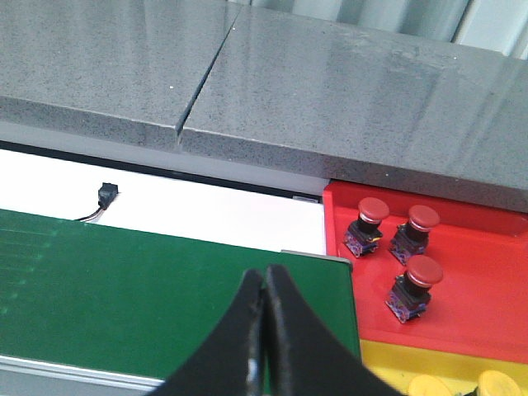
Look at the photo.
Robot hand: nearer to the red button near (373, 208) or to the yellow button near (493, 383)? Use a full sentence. Comparing the red button near (373, 208) with the yellow button near (493, 383), the fingertips are nearer to the yellow button.
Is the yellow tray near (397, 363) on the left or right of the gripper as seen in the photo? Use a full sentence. From the hand's current position, the yellow tray is to the right.
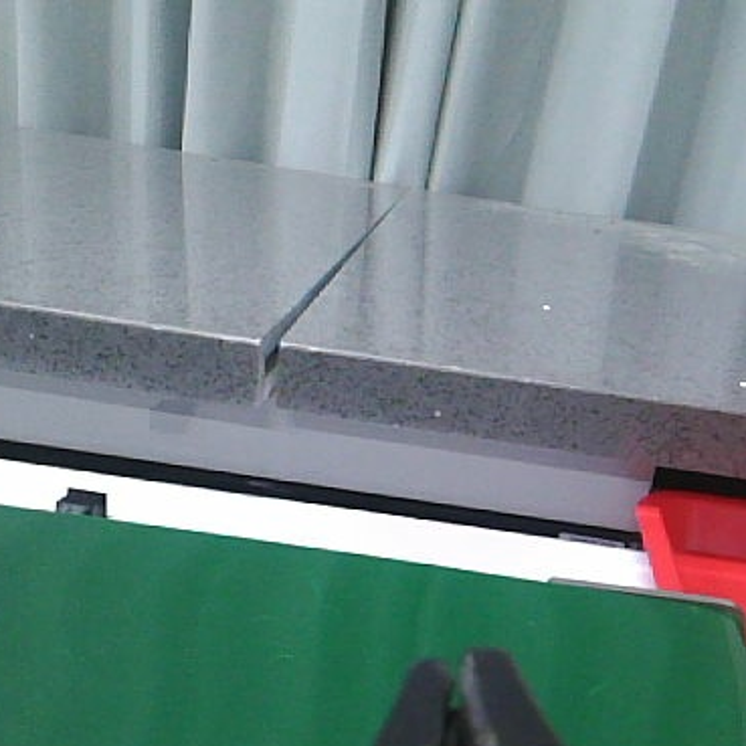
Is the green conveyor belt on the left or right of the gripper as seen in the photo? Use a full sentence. From the hand's current position, the green conveyor belt is to the left.
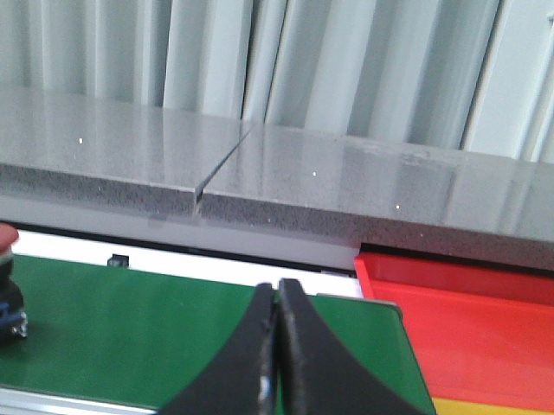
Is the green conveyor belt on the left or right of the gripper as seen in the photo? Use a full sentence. From the hand's current position, the green conveyor belt is to the left.
